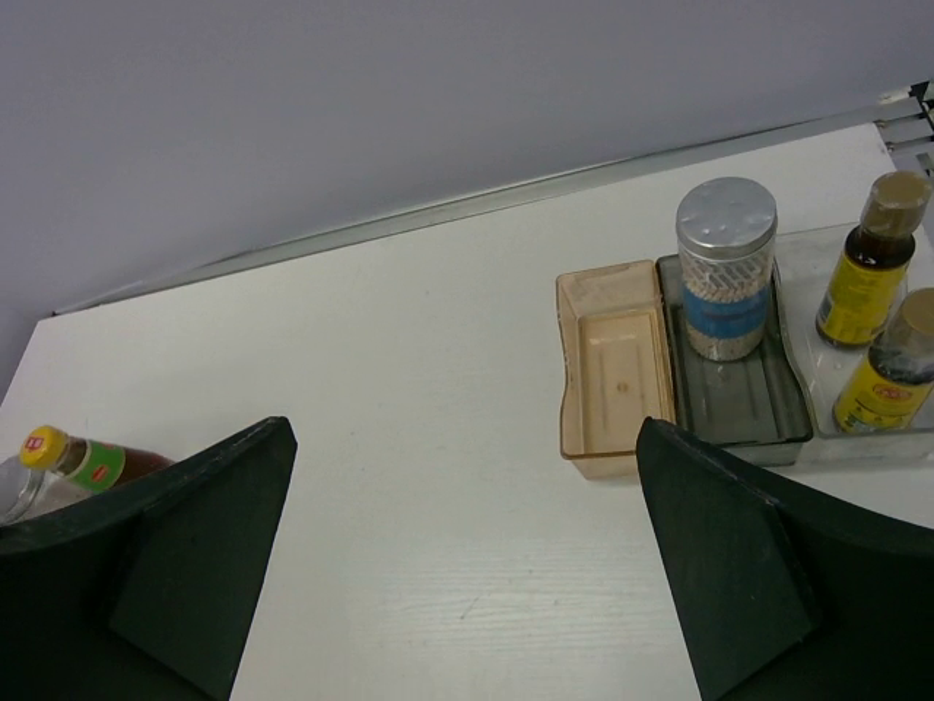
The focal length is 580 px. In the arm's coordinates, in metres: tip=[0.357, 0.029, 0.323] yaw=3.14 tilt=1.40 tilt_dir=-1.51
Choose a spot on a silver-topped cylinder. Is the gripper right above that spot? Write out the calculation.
Silver-topped cylinder: pixel (727, 218)
Going straight down, the gripper lands at: (626, 593)
Offset right in the image ≈ 0.107 m
Offset up in the image ≈ 0.187 m
Image right, in the arm's axes = (cos(yaw), sin(yaw)) = (cos(3.14), sin(3.14)) = (-1.000, 0.002)
Image up, in the arm's axes = (-sin(yaw), cos(yaw)) = (-0.002, -1.000)
Move = offset right × image right + offset up × image up = 0.107 × (-1.000, 0.002) + 0.187 × (-0.002, -1.000) = (-0.107, -0.187) m
New position = tip + move = (0.357, 0.029) + (-0.107, -0.187) = (0.250, -0.158) m
Length of the move = √((-0.107)² + (-0.187)²) = 0.215 m
Lined up (within 0.02 m)? 0.215 ≥ 0.02, so no
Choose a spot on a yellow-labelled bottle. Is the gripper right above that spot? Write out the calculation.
Yellow-labelled bottle: pixel (854, 310)
Going straight down, the gripper lands at: (626, 593)
Offset right in the image ≈ 0.183 m
Offset up in the image ≈ 0.160 m
Image right, in the arm's axes = (cos(yaw), sin(yaw)) = (cos(3.14), sin(3.14)) = (-1.000, 0.002)
Image up, in the arm's axes = (-sin(yaw), cos(yaw)) = (-0.002, -1.000)
Move = offset right × image right + offset up × image up = 0.183 × (-1.000, 0.002) + 0.160 × (-0.002, -1.000) = (-0.183, -0.160) m
New position = tip + move = (0.357, 0.029) + (-0.183, -0.160) = (0.174, -0.131) m
Length of the move = √((-0.183)² + (-0.160)²) = 0.243 m
Lined up (within 0.02 m)? 0.243 ≥ 0.02, so no
